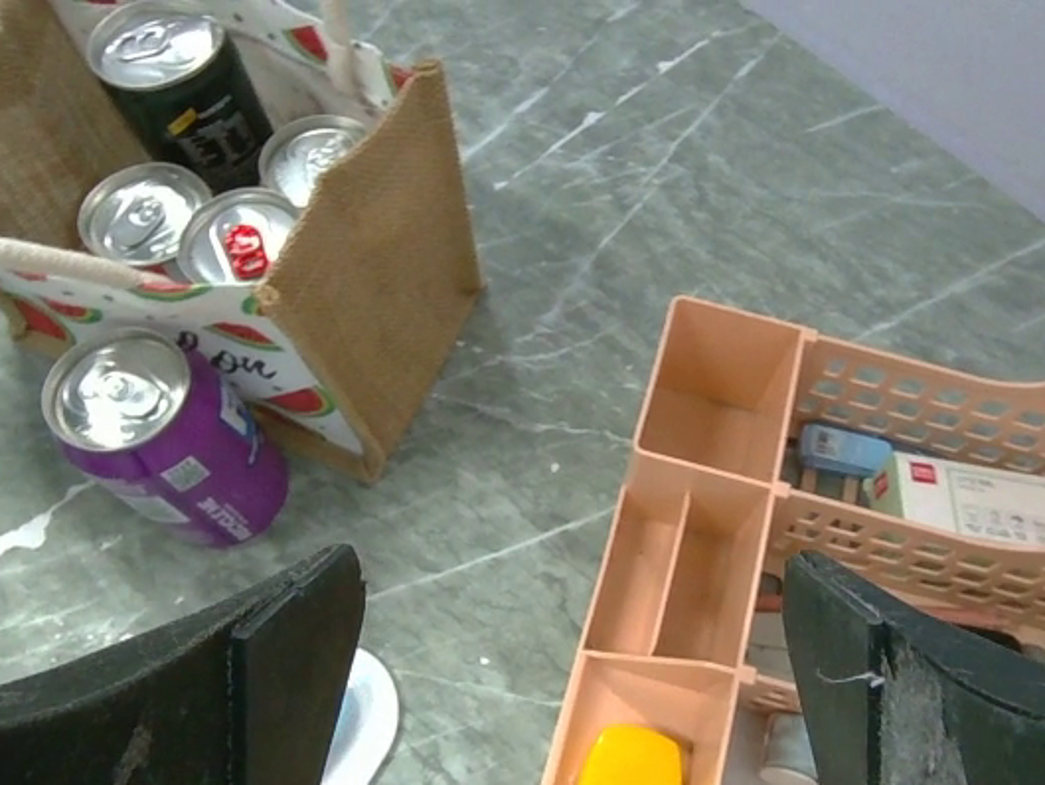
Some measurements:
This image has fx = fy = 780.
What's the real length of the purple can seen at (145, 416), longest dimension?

11.5 cm

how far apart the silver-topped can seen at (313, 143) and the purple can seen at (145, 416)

14.5 cm

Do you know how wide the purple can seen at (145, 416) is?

6.6 cm

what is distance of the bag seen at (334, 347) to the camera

32.8 cm

